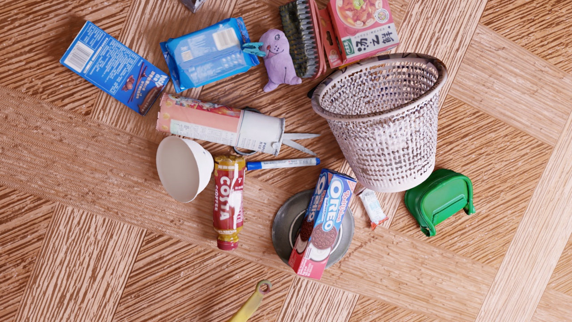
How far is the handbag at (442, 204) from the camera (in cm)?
86.6
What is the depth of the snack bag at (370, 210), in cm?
85.3
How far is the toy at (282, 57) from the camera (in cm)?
74.6
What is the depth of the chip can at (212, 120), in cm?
72.3
